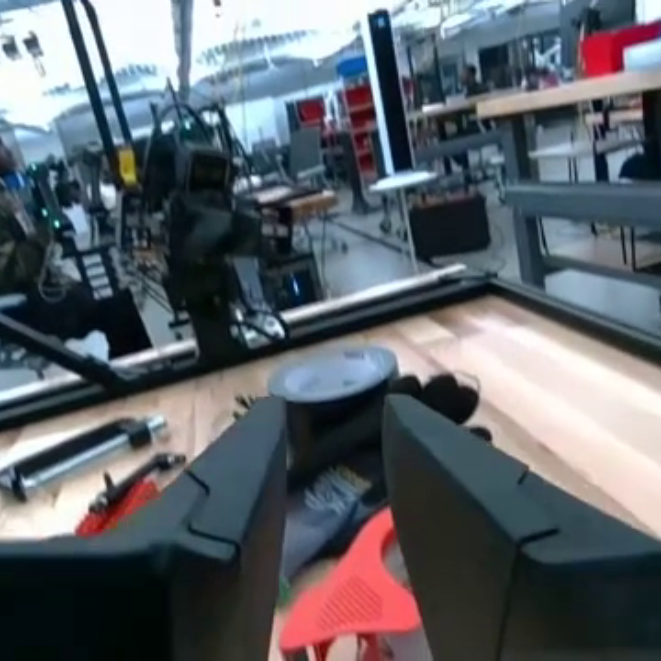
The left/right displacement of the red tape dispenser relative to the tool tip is 140 mm left.
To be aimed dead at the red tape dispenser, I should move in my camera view down.
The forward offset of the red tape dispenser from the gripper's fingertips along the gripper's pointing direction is 304 mm.
